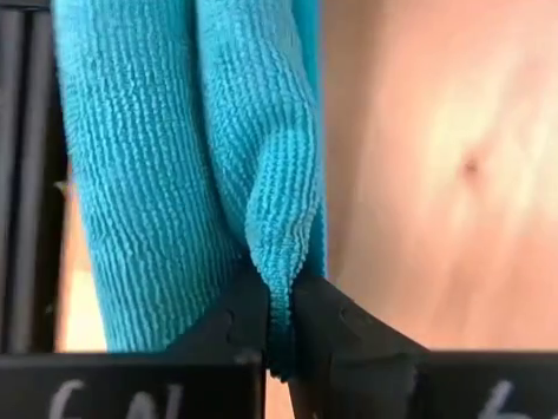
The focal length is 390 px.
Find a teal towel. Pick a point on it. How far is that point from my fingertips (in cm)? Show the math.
Where the fingertips would meet: pixel (280, 273), depth ≈ 10.9 cm
Teal towel: pixel (188, 69), depth ≈ 9.7 cm
Ahead = object depth − fingertip depth = 9.7 − 10.9 = -1.2 cm
Right of the fingertips ≈ -2.4 cm
Down from the fingertips ≈ -5.4 cm
Straight-line distance = √(ahead² + right² + down²) = √((-1.2)² + (-2.4)² + (-5.4)²) = 6.0 cm
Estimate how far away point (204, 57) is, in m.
0.096
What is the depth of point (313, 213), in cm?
9.2
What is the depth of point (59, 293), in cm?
14.4
